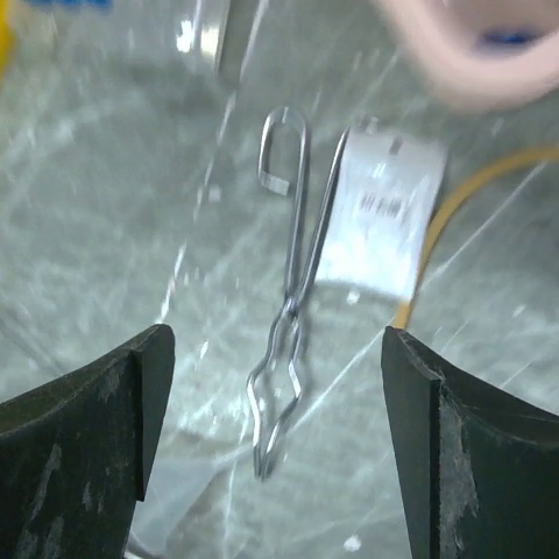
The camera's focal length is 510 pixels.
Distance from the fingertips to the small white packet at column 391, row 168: eighteen centimetres.
